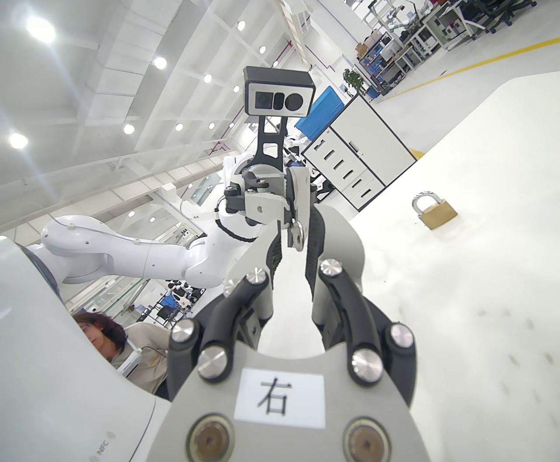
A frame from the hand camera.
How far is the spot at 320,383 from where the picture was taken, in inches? 2.5 in
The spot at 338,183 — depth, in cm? 209.4 cm
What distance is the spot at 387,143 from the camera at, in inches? 72.9 in
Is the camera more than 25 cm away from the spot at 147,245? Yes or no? yes
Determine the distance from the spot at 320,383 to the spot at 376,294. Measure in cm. 29.4 cm
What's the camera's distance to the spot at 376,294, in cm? 31.8 cm
